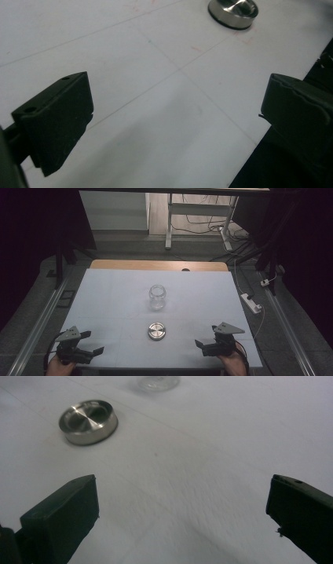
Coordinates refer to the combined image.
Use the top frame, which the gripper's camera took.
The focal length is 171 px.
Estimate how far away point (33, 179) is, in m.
0.11
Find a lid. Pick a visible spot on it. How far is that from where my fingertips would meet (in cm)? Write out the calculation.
Where the fingertips would meet: at (174, 86), depth ≈ 10.8 cm
Lid: at (233, 12), depth ≈ 23.9 cm
Forward = object depth - fingertip depth = 23.9 - 10.8 = 13.1 cm
Right of the fingertips ≈ 9.0 cm
Down from the fingertips ≈ -11.1 cm
Straight-line distance = √(forward² + right² + down²) = √(13.1² + 9.0² + (-11.1)²) = 19.4 cm
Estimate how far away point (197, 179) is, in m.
0.13
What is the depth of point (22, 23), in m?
0.17
